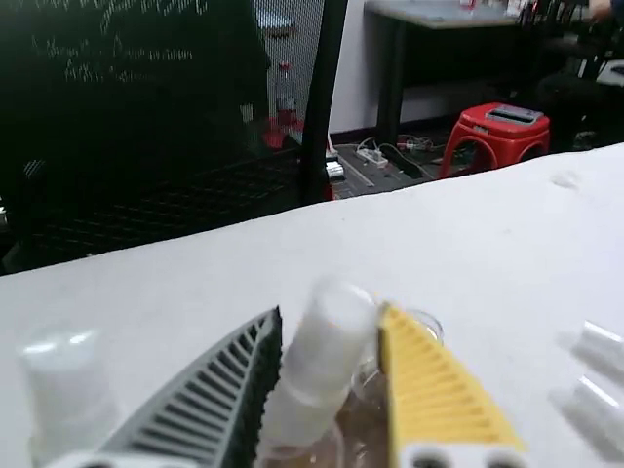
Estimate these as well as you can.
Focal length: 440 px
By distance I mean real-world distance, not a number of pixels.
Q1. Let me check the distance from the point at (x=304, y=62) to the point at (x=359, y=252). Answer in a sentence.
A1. The estimated distance from the point at (x=359, y=252) to the point at (x=304, y=62) is 321mm.

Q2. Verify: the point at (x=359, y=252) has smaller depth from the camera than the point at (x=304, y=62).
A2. Yes.

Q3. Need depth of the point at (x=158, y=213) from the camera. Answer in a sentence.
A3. The distance from the camera to the point at (x=158, y=213) is 612mm.

